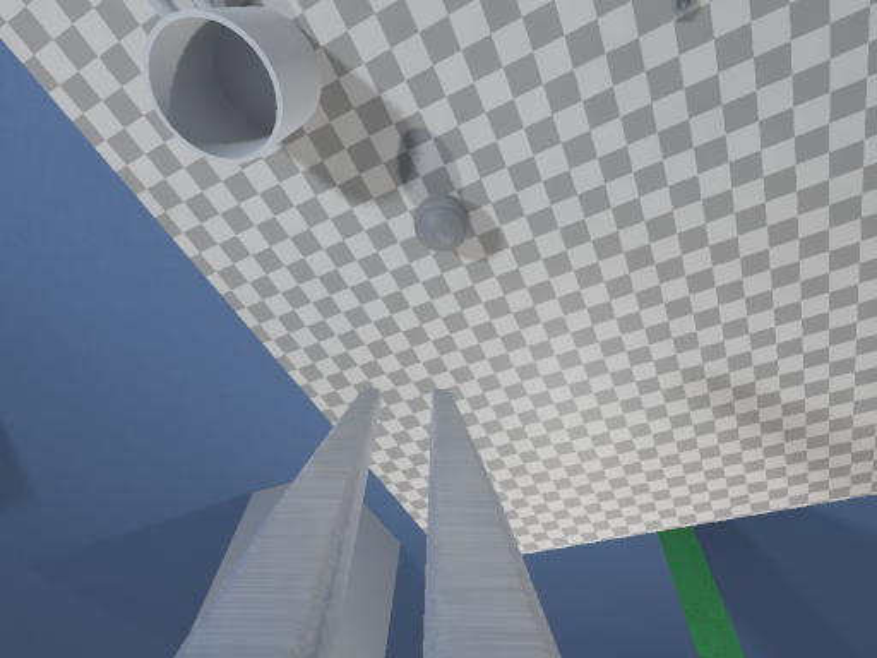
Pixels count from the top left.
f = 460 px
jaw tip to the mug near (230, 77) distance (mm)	282
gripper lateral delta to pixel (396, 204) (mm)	left 23
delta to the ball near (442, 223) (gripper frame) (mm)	right 13, up 13, forward 196
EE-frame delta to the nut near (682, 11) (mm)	right 153, up 137, forward 199
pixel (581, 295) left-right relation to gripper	right
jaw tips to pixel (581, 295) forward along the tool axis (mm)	244
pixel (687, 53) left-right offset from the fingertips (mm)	right 166
